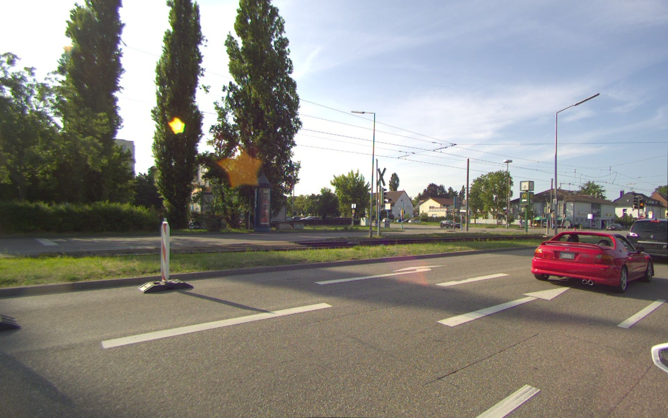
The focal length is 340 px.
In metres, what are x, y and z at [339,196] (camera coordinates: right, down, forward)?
(0.52, -2.80, 65.26)

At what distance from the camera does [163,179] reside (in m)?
38.2

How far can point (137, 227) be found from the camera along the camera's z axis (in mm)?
25624

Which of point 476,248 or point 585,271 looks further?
point 476,248

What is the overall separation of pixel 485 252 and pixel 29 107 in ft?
84.5

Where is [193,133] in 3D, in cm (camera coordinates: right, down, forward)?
(-1642, -855, 3934)

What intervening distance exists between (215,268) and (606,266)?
825 cm

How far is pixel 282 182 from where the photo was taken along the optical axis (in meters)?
43.3

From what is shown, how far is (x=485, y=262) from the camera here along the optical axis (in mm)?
10618

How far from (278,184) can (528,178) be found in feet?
93.7

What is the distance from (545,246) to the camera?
7.85 meters

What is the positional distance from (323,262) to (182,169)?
33.4 meters

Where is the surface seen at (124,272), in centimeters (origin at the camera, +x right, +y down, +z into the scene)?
(-418, 115, 674)

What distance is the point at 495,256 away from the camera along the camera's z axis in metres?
12.3

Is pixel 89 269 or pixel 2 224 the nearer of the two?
pixel 89 269

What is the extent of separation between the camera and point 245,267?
7960mm

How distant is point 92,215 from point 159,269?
72.6 ft

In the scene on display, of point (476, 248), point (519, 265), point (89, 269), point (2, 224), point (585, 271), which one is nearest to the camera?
point (89, 269)

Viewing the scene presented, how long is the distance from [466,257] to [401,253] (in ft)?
7.19

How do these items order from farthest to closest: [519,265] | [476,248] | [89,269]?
1. [476,248]
2. [519,265]
3. [89,269]

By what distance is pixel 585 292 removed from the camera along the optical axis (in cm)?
690

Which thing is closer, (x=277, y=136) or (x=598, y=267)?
(x=598, y=267)

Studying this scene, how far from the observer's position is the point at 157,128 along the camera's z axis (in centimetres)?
3774
